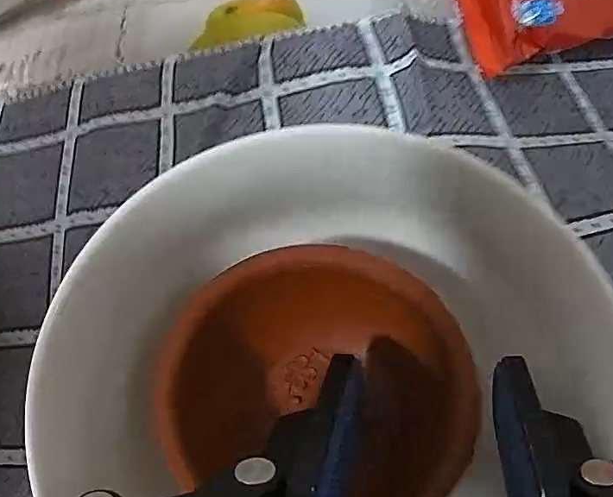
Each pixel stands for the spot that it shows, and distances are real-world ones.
What's the distance between pixel [127, 266] and pixel [307, 446]?
=> 54 mm.
I want to know how far pixel [355, 206] is from pixel [405, 108].
=> 74 mm.
Tell me the distance from the camera to pixel [355, 206].
=> 121 mm.
Give me the range from the camera to pixel [142, 384].
=> 113 mm.
What's the depth of pixel [344, 314] in this frame?
=> 120 mm.
Guess how far pixel [127, 266] is from the lens.
=> 110 mm.
Any idea how far pixel [142, 384] is from pixel [3, 477]?
=> 84 mm.
